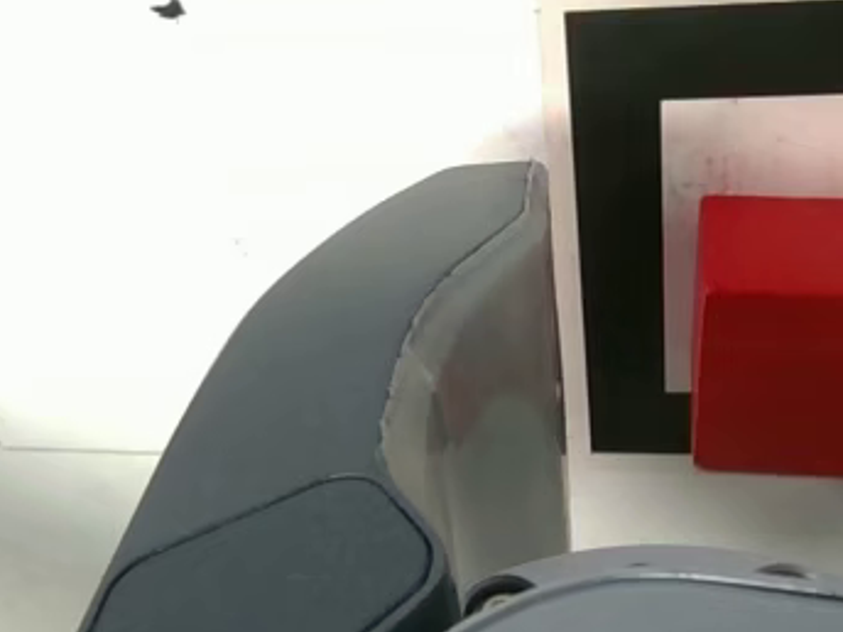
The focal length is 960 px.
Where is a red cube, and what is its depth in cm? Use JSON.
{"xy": [817, 290], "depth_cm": 16.4}
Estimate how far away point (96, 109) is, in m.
0.206
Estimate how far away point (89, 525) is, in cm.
26.7
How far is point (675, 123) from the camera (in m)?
0.192
